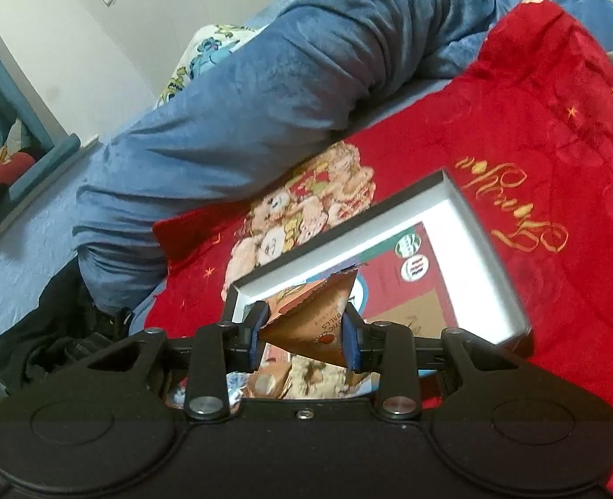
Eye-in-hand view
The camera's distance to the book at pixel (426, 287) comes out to 29cm.
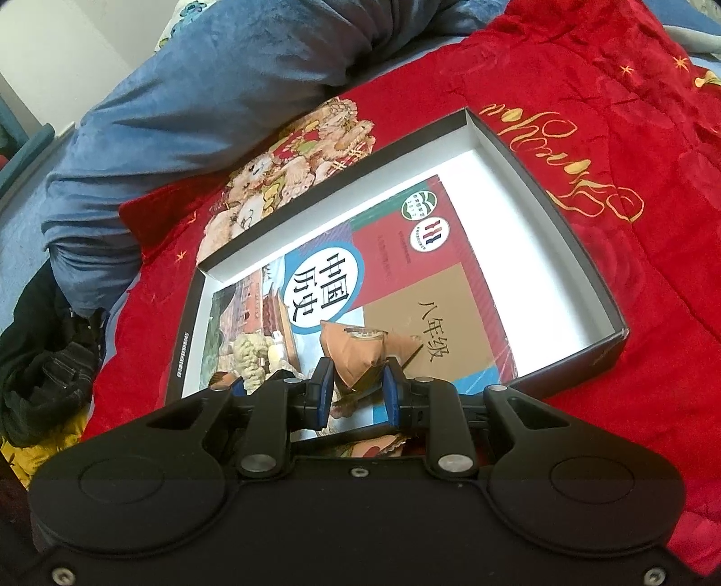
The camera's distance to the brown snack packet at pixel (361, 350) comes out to 13cm.
